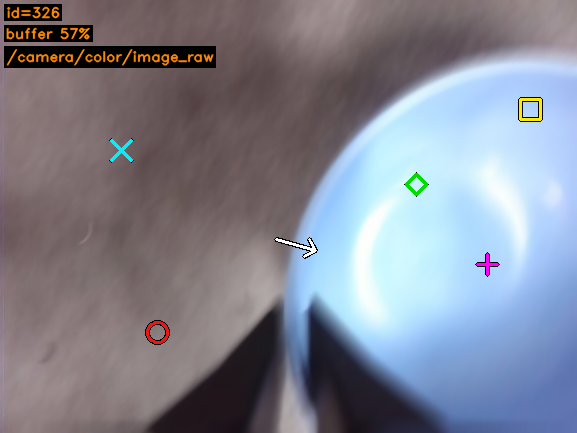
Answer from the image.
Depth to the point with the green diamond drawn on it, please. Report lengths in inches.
6
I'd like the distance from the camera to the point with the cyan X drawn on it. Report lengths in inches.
6
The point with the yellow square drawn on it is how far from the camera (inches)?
5
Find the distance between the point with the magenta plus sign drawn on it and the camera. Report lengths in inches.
6
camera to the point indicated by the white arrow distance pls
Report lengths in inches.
5
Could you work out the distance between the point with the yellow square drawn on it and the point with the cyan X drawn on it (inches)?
5
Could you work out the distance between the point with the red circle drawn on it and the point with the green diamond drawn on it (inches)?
4
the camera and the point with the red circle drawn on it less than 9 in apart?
yes
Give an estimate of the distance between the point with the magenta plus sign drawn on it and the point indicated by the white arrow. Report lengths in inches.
3
